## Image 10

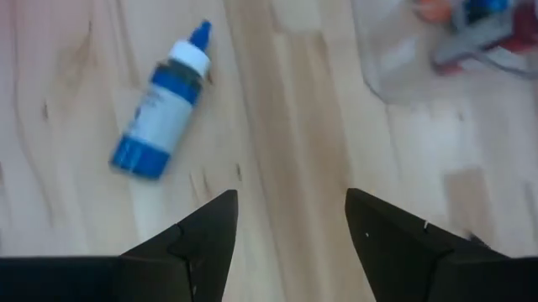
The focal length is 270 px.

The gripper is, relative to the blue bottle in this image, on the right.
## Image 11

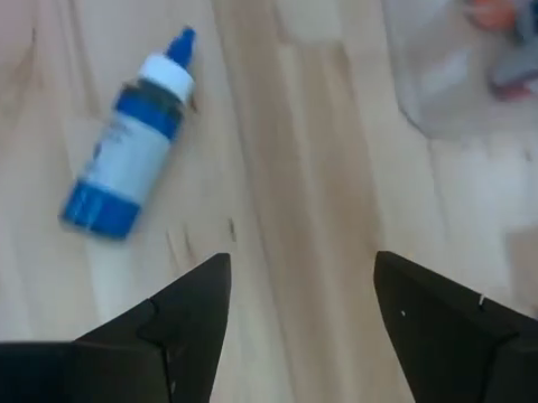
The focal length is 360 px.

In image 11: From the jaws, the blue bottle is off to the left as seen in the photo.
